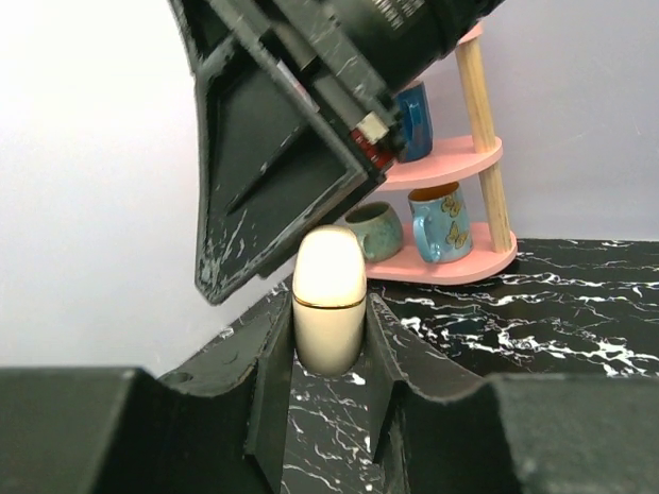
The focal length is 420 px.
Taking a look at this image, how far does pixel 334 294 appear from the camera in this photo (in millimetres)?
118

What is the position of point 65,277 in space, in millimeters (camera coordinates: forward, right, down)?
(599, -384, 45)

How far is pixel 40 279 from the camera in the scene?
1.895 feet

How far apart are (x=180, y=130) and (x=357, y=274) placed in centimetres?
68.4

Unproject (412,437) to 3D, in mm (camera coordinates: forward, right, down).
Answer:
(53, 11, 25)

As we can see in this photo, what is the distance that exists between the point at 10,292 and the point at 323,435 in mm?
456

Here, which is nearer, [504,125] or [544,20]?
[544,20]

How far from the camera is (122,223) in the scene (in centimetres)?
65.5

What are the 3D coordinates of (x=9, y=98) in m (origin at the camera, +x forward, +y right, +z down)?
(0.542, -0.420, -0.195)

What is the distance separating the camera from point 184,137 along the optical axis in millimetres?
723

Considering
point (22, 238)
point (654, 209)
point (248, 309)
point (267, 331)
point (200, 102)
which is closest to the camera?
point (267, 331)

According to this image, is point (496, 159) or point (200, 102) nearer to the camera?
point (200, 102)

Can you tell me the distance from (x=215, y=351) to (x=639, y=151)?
0.732 meters

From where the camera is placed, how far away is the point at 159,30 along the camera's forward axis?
0.683 metres

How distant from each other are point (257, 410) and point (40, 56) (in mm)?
689

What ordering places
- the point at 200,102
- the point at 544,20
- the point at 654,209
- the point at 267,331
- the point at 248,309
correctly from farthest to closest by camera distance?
1. the point at 248,309
2. the point at 654,209
3. the point at 544,20
4. the point at 200,102
5. the point at 267,331

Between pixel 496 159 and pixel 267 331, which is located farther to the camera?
pixel 496 159

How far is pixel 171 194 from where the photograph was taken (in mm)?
712

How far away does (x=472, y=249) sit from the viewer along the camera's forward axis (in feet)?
2.250

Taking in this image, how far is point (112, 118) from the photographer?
0.636m

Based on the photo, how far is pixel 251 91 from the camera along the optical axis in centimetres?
14.4

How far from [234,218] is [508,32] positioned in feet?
2.139

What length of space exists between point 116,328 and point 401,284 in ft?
1.554
